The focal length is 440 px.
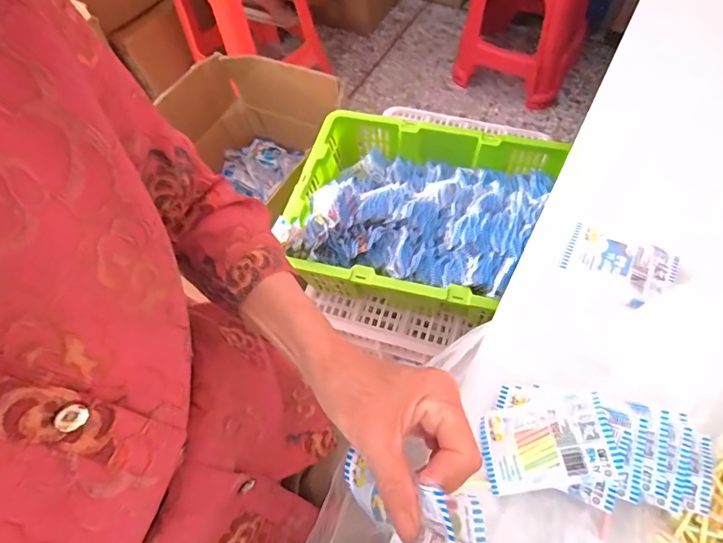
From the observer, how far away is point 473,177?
0.83 meters

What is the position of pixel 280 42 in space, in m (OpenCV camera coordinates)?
(-0.299, -0.862, 1.678)

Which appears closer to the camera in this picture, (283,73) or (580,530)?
(580,530)

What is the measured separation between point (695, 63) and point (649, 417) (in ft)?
5.77

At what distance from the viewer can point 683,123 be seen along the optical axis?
1.64 meters

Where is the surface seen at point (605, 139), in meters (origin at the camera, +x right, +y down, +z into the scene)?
(1.153, -0.622, 2.006)

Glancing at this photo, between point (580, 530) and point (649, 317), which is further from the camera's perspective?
point (649, 317)

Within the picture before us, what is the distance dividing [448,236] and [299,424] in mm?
389

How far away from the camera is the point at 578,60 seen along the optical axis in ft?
5.42

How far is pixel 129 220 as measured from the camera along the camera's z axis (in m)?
0.25

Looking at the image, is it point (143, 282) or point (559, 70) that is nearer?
point (143, 282)

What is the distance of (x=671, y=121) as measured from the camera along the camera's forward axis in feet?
5.58

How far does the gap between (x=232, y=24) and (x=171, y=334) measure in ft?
4.25

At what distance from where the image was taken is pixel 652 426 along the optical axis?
1.078 ft

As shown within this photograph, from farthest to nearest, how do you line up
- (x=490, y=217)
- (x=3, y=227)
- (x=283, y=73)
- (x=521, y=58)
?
1. (x=521, y=58)
2. (x=283, y=73)
3. (x=490, y=217)
4. (x=3, y=227)

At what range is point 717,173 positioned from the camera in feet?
5.04

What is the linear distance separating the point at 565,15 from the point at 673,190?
0.94 m

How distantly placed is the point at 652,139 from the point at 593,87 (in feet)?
1.71

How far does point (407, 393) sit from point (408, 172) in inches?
26.46

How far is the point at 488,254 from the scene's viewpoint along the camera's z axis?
0.69 metres

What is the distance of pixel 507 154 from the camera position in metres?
0.81

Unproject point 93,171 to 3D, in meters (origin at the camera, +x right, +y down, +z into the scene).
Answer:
(-0.132, -0.050, 0.227)

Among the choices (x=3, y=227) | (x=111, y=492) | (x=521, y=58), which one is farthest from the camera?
(x=521, y=58)
